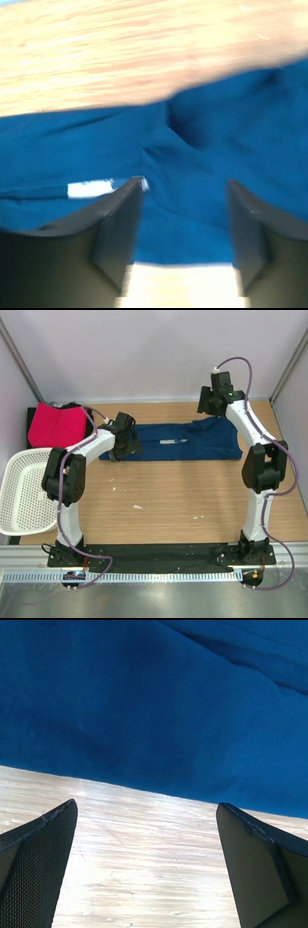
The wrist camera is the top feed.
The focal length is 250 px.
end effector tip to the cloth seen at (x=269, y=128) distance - 16.8 cm.
